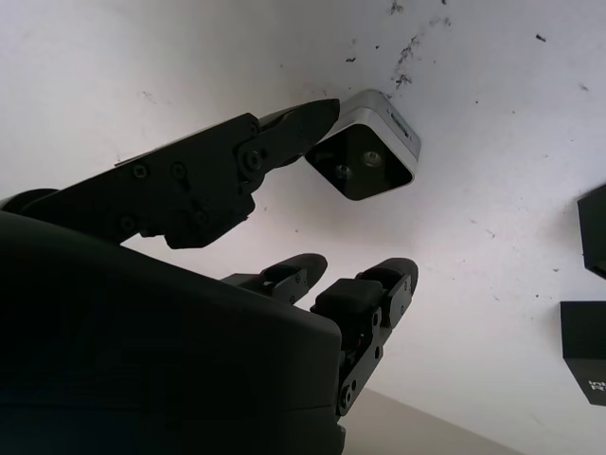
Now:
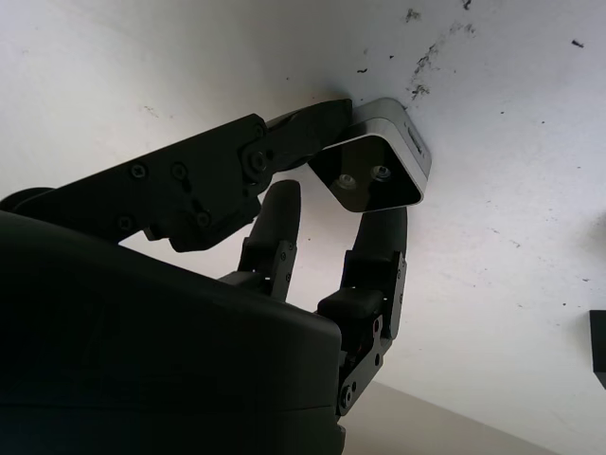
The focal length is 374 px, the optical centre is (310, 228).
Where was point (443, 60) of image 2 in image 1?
[424, 51]
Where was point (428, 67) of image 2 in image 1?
[410, 58]
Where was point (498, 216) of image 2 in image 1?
[475, 206]
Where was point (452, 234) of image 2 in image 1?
[432, 224]
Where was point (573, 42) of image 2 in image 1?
[537, 36]
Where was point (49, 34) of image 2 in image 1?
[55, 19]
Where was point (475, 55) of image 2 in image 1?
[452, 47]
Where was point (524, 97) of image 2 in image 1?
[496, 87]
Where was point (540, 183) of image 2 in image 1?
[512, 172]
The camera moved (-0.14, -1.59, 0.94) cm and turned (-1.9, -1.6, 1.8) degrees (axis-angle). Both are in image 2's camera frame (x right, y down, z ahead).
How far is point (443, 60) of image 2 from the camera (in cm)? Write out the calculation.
Match in image 1: (424, 51)
Lens distortion: small
Without the rotation = (424, 51) rotated by (1.9, 1.6, -1.8) degrees = (432, 30)
Parallax in y = 30 - 60 = -30 px
Pixels from centre = 30 - 228 = -198 px
Depth = (focal length × move down - pixels from centre × move ahead) / parallax = (374 × (-1.59) - (-198) × 0.94) / (-30) = (-594.66 - (-186.12)) / (-30) = -408.54 / (-30) = 13.6 cm
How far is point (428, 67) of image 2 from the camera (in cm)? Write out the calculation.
Match in image 1: (410, 58)
Lens distortion: small
Without the rotation = (410, 58) rotated by (1.9, 1.6, -1.8) degrees = (417, 38)
Parallax in y = 38 - 67 = -29 px
Pixels from centre = 38 - 228 = -190 px
Depth = (focal length × move down - pixels from centre × move ahead) / parallax = (374 × (-1.59) - (-190) × 0.94) / (-29) = (-594.66 - (-178.6)) / (-29) = -416.06 / (-29) = 14.3 cm
